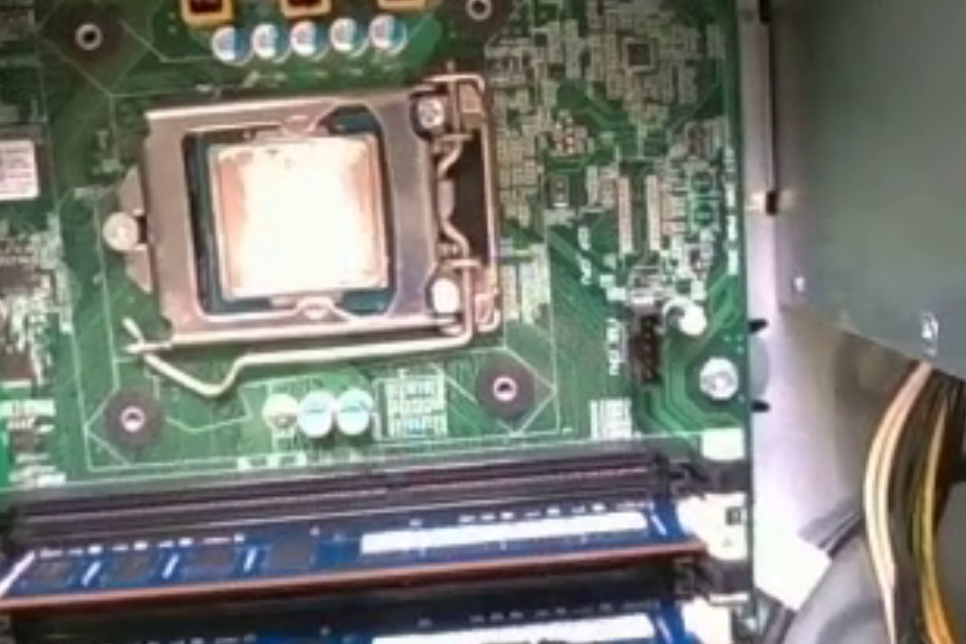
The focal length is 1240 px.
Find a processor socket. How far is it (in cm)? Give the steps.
Location: (292, 226)
Endpoints: (122, 258), (491, 216)
Apparent span = sqrt((491 - 122)^2 + (258 - 216)^2) = 371 px
Physical span ≈ 7.3 cm
Distance from the camera = focal length * physical span / apparent span = 1240 * 7.3 / 371 = 24.4 cm
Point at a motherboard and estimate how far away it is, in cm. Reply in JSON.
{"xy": [154, 32], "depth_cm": 23.7}
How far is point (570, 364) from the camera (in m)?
0.250
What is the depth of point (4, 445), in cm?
25.0
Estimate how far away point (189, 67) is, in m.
0.238
